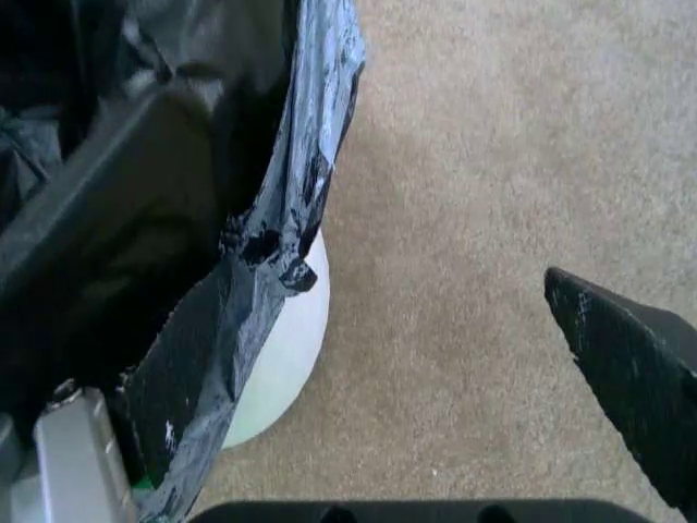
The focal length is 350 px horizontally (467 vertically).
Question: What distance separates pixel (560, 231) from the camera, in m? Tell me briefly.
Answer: Close to 0.329 meters.

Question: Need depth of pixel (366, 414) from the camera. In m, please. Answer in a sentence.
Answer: It's roughly 0.307 meters from the lens.

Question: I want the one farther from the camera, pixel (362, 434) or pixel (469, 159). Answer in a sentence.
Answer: I think pixel (469, 159).

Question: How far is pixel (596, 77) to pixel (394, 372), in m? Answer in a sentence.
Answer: It comes to 0.317 meters.

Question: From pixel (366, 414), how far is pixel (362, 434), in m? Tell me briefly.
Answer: Approximately 0.013 meters.

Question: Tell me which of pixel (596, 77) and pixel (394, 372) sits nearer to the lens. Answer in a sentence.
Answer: The closer one is pixel (394, 372).

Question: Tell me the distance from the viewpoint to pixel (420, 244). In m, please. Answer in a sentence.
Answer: The depth is 0.344 meters.

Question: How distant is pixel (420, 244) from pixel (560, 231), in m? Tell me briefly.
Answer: approx 0.130 meters

